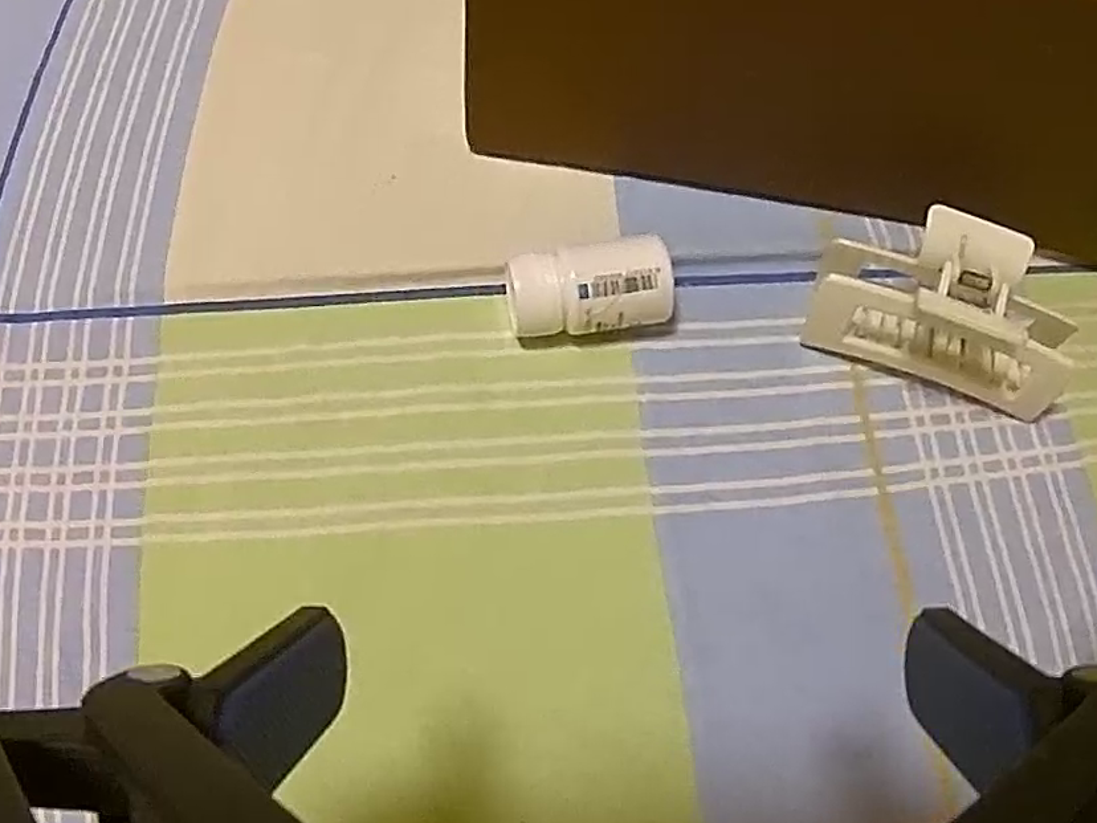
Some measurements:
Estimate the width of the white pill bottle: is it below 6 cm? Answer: Yep
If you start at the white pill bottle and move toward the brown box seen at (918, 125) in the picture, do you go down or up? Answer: Up
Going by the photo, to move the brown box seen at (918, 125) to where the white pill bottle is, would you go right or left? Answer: Left
